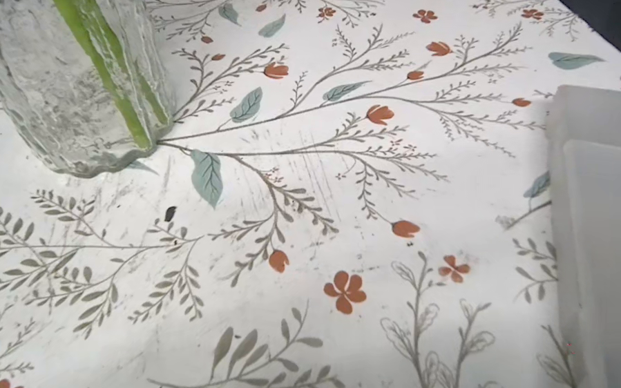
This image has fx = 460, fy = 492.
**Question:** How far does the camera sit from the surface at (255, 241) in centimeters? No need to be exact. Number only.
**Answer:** 20

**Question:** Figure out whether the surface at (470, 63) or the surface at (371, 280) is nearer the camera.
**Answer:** surface at (371, 280)

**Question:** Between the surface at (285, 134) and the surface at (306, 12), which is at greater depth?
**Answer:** surface at (306, 12)

